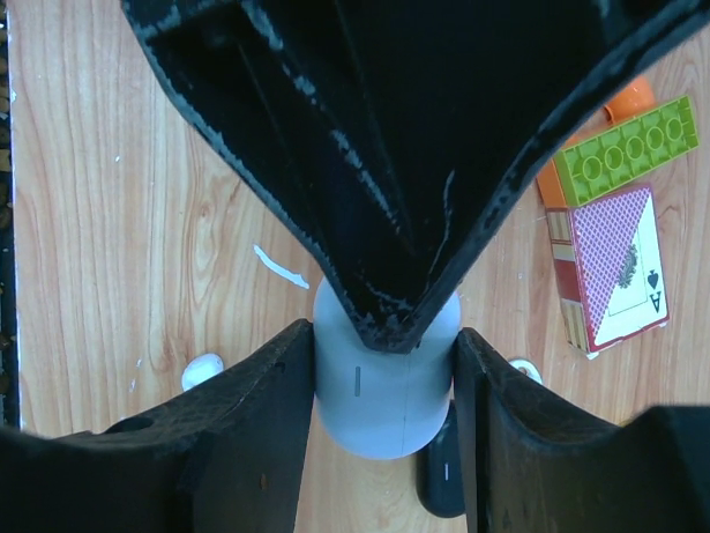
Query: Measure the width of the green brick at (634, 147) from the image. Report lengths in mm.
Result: 33 mm wide.
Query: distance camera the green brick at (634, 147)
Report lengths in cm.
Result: Looks like 28.0 cm.
